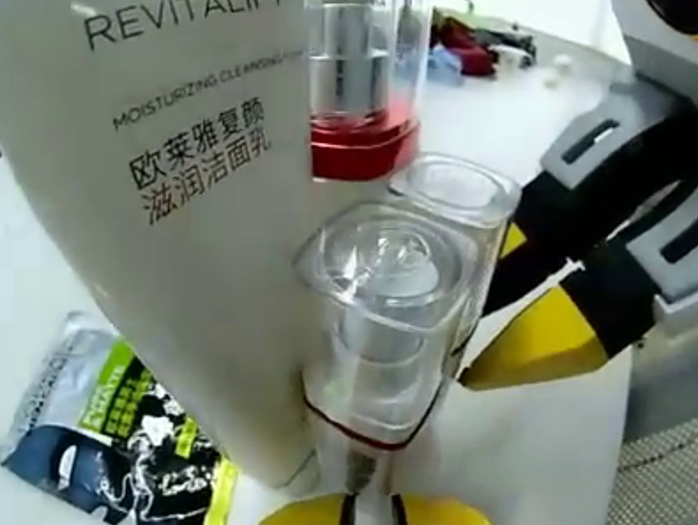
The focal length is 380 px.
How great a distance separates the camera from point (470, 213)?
73 millimetres

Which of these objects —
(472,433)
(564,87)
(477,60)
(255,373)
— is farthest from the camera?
(564,87)

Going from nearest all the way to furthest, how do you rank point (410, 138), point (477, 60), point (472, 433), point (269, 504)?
point (410, 138), point (269, 504), point (472, 433), point (477, 60)

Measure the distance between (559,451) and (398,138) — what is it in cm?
16.2

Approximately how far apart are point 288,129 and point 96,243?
0.034 meters

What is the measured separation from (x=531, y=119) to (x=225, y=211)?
0.641 metres

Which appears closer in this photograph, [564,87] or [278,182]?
[278,182]

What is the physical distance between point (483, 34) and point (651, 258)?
4.318 ft

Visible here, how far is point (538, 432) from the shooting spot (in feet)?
0.506

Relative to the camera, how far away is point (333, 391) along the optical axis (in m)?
0.072

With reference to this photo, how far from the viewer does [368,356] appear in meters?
0.060

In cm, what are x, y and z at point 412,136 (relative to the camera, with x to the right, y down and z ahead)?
(1.6, -3.3, 9.2)

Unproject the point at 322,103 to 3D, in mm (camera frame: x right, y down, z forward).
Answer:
(-6, -36, 79)

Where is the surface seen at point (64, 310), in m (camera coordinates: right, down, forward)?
(-0.205, 0.023, 0.212)

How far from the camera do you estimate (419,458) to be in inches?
5.78

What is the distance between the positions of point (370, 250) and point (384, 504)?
0.120 m

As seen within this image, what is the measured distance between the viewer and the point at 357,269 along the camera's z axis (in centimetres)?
6.1

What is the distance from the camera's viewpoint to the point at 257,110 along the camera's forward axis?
50 mm

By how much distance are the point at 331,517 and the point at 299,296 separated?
6.0cm

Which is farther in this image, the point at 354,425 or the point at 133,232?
the point at 354,425

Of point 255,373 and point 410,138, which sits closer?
point 255,373

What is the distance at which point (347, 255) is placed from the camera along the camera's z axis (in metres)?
0.064

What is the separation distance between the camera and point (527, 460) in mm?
144
